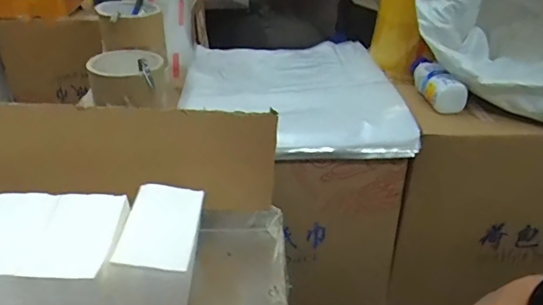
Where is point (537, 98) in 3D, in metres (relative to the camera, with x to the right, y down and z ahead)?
(0.352, -0.071, 0.591)

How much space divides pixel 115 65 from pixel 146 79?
61mm

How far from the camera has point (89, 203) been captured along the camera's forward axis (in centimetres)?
44.1

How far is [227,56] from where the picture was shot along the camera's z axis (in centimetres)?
85.6

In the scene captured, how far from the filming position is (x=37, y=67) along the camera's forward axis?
1.19 m

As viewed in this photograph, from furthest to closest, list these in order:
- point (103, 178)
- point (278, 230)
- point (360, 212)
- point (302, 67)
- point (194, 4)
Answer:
point (194, 4) → point (302, 67) → point (360, 212) → point (278, 230) → point (103, 178)

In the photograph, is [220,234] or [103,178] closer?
[103,178]

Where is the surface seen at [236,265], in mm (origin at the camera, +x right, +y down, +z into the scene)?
(-39, 126, 502)

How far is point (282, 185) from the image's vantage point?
2.175ft

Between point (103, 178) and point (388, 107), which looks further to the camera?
point (388, 107)

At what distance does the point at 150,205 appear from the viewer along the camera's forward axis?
1.465 ft

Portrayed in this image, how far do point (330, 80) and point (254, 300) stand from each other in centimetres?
40.8

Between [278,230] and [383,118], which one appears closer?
[278,230]

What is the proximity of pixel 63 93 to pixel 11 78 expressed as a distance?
0.469 ft

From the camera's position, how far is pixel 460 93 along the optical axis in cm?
64.5

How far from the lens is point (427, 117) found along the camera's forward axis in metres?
0.67

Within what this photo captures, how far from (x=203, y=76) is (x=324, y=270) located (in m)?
0.38

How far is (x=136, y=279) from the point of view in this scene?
0.39m

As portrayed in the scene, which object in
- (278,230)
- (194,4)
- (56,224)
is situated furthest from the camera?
(194,4)

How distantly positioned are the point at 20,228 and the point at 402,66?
684mm

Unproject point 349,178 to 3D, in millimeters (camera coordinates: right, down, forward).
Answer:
(114, 38, 651)

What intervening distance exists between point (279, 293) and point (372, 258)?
1.083ft

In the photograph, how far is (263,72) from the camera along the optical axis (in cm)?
76.9
